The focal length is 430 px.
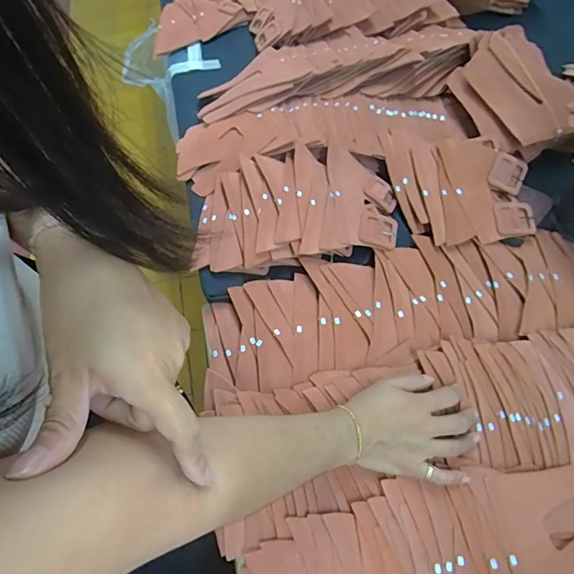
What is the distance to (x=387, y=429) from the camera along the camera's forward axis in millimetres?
434

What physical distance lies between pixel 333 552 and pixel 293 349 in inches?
8.53

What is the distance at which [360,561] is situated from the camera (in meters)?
0.435

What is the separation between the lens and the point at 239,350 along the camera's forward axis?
0.541 meters

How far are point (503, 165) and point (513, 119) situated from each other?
6.4 centimetres

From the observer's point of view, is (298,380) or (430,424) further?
(298,380)

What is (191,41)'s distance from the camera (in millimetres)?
812

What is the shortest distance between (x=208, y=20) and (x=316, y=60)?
29.2 centimetres

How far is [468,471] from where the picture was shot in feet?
1.471

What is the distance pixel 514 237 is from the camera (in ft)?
1.855

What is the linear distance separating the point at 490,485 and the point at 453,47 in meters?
0.591

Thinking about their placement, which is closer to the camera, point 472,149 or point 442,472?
point 442,472

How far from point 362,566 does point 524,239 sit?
435mm

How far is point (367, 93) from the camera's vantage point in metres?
0.655

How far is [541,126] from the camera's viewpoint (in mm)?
574

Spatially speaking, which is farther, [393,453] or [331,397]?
[331,397]

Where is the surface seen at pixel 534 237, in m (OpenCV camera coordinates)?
(0.333, -0.067, 0.578)

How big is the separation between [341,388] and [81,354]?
1.075ft

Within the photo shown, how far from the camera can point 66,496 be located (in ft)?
0.612

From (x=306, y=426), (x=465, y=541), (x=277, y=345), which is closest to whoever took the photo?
(x=306, y=426)

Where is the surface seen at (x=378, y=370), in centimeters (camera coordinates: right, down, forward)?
(10.6, 9.6, 49.9)

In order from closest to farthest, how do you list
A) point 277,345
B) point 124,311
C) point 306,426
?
point 124,311, point 306,426, point 277,345

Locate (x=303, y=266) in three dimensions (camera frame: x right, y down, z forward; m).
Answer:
(0.022, -0.026, 0.554)
